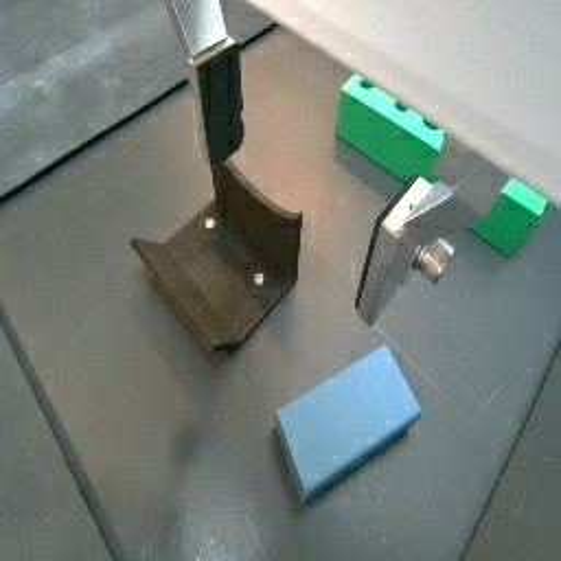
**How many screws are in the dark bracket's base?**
Two screws.

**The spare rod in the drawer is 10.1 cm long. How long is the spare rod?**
10.1 cm

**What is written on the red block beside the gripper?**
There is no red block here; the blocks are blue and green.

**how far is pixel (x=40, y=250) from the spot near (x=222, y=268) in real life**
approximately 0.197 metres

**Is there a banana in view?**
No, there is no banana in view.

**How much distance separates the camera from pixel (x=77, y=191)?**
approximately 0.397 metres

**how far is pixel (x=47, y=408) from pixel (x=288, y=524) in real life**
approximately 0.213 metres

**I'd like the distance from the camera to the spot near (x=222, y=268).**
approximately 0.342 metres

